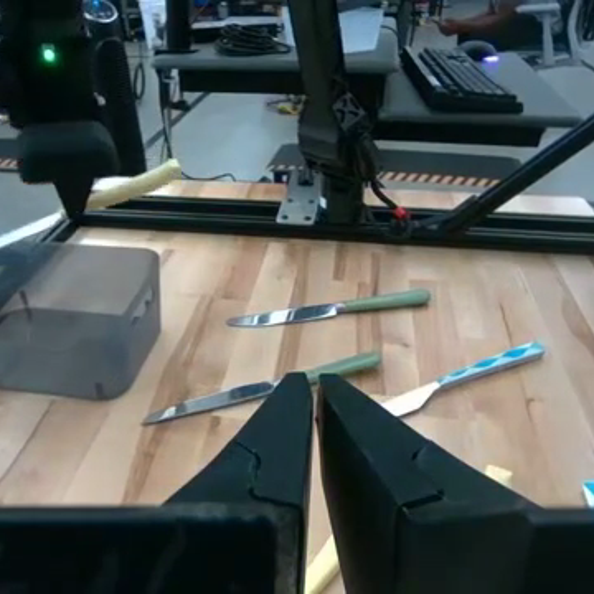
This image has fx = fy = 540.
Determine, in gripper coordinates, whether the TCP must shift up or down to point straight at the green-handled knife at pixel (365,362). To aim directly at the green-handled knife at pixel (365,362), the end effector must shift, in its own frame, down.
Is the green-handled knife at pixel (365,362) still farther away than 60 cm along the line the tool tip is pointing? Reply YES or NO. NO
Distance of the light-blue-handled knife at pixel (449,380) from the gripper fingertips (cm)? Roughly 39.5 cm.
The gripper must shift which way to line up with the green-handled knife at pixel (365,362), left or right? I'd say right.
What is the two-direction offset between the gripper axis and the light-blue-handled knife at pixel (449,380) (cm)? Shift 15.1 cm to the right and 17.0 cm down.
